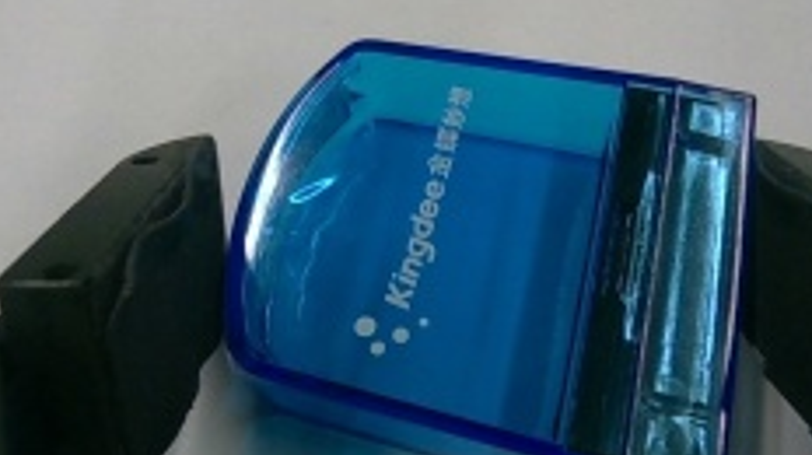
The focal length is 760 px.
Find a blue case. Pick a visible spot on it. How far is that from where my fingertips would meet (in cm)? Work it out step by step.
Where the fingertips would meet: pixel (460, 187), depth ≈ 10.8 cm
Blue case: pixel (491, 264), depth ≈ 8.9 cm
Ahead = object depth - fingertip depth = 8.9 - 10.8 = -1.9 cm
Right of the fingertips ≈ 0.3 cm
Down from the fingertips ≈ 1.0 cm
Distance = √(ahead² + right² + down²) = √((-1.9)² + 0.3² + 1.0²) = 2.2 cm
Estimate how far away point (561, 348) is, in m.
0.083
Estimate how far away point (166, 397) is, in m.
0.079
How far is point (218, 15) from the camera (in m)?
0.130
